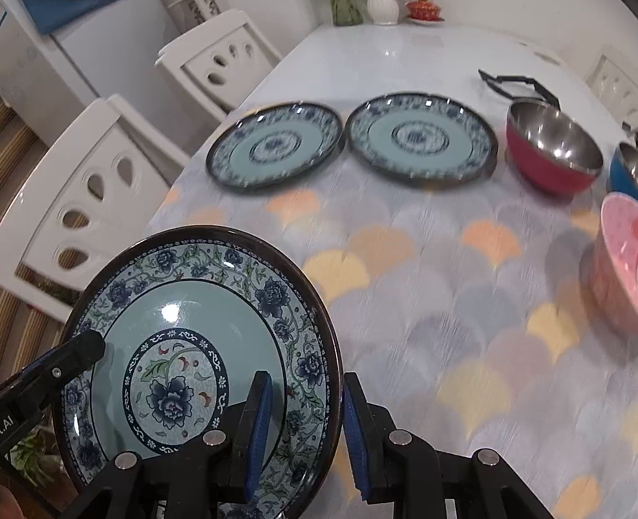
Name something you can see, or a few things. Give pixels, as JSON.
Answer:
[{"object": "red bowl", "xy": [553, 152]}, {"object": "pink bowl", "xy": [636, 266]}]

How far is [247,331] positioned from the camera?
0.437 ft

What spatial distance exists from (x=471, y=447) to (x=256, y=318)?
16.6 centimetres

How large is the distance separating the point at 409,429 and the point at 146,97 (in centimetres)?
116.2

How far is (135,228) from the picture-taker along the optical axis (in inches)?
16.87

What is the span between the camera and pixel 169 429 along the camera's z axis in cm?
11.4

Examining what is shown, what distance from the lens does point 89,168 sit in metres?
0.35

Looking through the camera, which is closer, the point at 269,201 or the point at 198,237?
the point at 198,237

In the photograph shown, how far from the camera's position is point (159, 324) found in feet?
0.46

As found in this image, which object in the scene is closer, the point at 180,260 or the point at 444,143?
the point at 180,260

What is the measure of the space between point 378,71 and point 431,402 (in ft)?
1.73

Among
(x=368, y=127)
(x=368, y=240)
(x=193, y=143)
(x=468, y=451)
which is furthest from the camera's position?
(x=193, y=143)

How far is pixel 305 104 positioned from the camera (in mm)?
373

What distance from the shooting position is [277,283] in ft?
0.44

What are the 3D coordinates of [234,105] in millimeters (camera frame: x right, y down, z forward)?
(-183, -358, 588)

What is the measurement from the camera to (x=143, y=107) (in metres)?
0.81

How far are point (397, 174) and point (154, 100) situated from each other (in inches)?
39.86

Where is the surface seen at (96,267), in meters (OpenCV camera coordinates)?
(-0.347, -0.002, 0.370)
